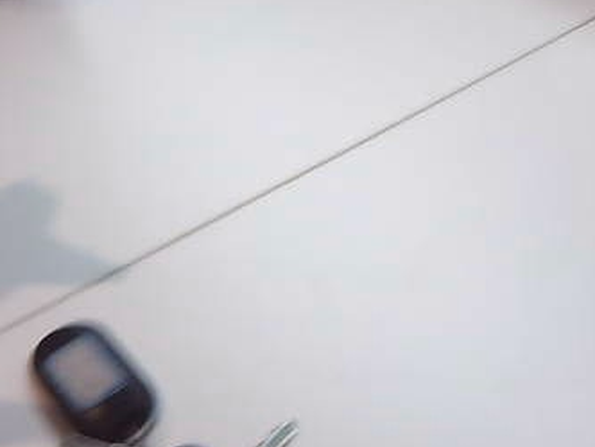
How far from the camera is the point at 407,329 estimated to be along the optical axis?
0.378 meters

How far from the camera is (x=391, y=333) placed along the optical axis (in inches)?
14.88

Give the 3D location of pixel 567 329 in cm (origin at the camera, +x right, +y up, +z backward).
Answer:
(12.3, -4.9, -36.7)

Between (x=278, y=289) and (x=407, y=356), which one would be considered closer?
(x=407, y=356)

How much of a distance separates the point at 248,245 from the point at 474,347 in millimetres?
130

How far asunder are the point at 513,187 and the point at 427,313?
9.9 centimetres

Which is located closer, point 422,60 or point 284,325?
point 284,325

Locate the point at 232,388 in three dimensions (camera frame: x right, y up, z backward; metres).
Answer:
(-0.028, -0.072, -0.368)

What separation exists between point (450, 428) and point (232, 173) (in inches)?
7.91

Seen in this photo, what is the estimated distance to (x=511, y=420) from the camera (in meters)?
0.338

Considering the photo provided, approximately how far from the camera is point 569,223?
41.4 cm

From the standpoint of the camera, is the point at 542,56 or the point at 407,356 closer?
the point at 407,356

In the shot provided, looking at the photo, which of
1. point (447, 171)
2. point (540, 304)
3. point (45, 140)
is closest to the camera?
point (540, 304)

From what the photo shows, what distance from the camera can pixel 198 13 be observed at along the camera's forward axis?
1.983ft

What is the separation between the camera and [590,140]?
0.458m

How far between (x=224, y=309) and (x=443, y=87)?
211 mm

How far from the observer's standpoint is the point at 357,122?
0.493 metres

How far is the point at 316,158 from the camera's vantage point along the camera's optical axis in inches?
18.60

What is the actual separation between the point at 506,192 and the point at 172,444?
213mm

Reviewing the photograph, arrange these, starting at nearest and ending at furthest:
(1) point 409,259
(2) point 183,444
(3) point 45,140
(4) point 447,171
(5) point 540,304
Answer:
(2) point 183,444 < (5) point 540,304 < (1) point 409,259 < (4) point 447,171 < (3) point 45,140

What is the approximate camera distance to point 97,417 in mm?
347

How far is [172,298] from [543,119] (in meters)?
0.240

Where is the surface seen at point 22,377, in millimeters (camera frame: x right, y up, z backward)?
(-122, -68, -385)
